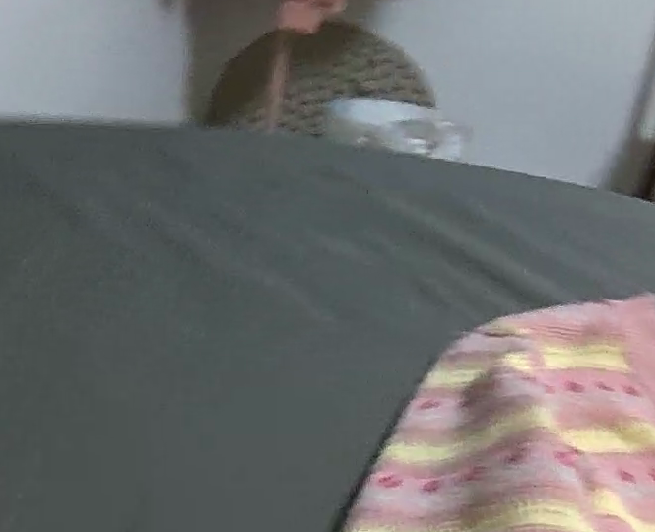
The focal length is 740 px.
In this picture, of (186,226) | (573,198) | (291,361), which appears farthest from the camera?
(573,198)

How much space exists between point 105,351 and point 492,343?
18.3 cm

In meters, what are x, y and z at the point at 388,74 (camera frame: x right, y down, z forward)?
(0.124, -0.420, 1.571)

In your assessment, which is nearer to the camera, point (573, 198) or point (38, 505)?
point (38, 505)

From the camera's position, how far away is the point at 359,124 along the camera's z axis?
4.353 feet

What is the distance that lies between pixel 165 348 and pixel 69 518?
0.351 feet

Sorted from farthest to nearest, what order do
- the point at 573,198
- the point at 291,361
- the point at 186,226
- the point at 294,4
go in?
the point at 294,4 → the point at 573,198 → the point at 186,226 → the point at 291,361

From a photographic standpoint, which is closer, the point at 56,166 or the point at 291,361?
the point at 291,361

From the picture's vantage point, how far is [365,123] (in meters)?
1.324

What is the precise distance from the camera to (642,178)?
63.59 inches

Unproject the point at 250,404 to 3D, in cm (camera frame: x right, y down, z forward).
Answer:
(-3.3, 5.8, 31.0)

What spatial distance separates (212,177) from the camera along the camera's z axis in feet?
1.699

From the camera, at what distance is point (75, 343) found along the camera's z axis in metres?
0.337

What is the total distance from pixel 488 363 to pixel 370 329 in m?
0.067

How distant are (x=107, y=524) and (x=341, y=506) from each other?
0.285 feet

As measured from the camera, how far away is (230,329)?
14.09 inches

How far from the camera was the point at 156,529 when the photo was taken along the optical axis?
0.248 metres

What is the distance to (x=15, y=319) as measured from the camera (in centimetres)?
35.0

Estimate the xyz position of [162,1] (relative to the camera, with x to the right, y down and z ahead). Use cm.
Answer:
(-28.7, -47.0, 121.3)

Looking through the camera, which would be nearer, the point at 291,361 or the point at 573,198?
the point at 291,361

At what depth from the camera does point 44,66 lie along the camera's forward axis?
869 mm

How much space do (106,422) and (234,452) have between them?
0.057 meters

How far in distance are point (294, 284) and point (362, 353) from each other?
0.069 meters
